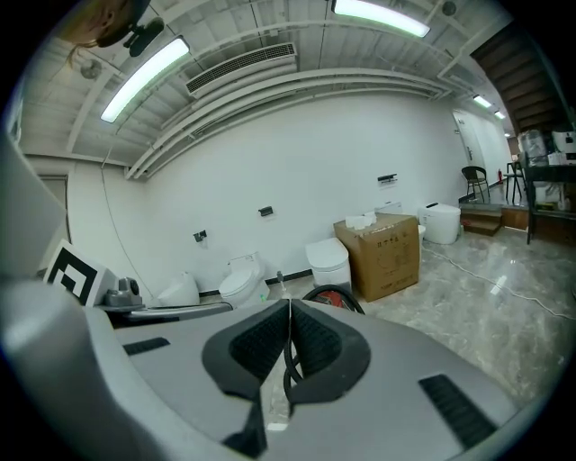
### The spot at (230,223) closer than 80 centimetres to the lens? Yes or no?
No

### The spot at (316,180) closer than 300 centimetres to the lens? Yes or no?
Yes

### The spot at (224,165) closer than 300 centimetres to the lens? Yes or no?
Yes

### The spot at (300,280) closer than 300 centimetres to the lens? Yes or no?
Yes

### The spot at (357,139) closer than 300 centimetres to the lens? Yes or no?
Yes

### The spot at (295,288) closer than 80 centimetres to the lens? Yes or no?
No

